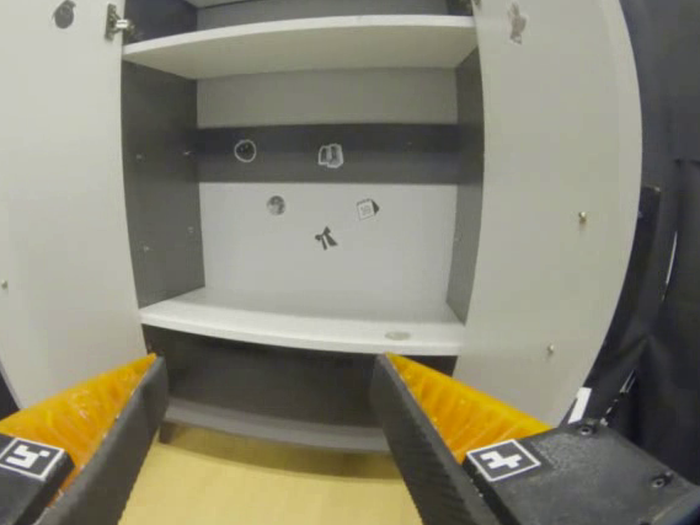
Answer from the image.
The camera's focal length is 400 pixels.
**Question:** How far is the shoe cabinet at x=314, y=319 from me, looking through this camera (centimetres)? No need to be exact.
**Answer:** 42 cm

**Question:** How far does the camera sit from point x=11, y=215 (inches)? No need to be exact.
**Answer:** 8 in

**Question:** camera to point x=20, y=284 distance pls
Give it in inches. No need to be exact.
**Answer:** 9 in

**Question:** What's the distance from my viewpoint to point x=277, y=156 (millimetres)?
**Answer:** 459 mm

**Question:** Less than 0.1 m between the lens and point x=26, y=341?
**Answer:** No

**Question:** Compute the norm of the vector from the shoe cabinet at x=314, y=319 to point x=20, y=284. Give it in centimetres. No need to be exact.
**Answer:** 29 cm

